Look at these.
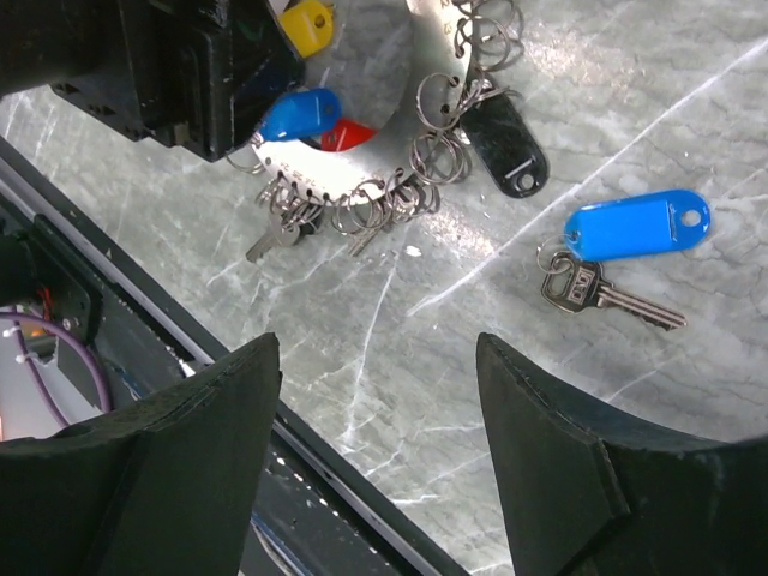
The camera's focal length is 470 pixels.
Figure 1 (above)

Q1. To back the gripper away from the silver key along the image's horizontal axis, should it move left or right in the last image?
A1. left

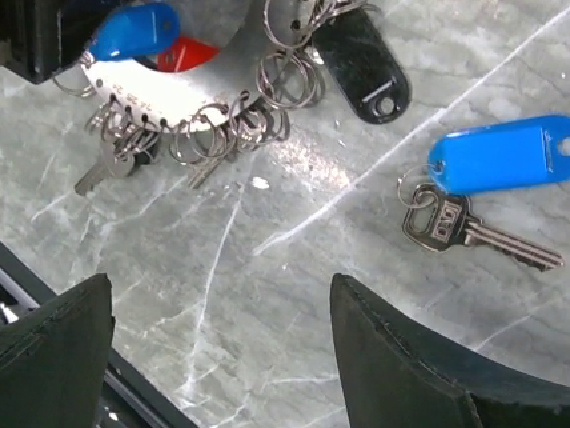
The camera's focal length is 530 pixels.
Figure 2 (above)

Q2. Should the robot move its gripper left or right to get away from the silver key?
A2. left

